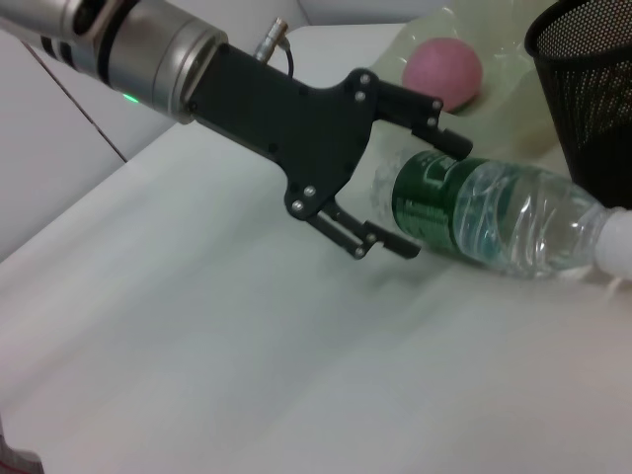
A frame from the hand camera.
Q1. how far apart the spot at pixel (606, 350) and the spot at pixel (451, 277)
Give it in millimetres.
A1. 106

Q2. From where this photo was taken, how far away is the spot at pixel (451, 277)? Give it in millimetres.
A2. 376

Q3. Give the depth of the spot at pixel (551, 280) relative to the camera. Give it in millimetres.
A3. 337

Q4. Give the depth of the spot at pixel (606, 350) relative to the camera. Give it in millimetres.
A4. 290

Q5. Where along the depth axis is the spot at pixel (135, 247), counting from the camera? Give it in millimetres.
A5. 636

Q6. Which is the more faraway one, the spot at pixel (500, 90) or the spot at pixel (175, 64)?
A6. spot at pixel (500, 90)

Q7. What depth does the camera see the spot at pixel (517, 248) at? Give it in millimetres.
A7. 309

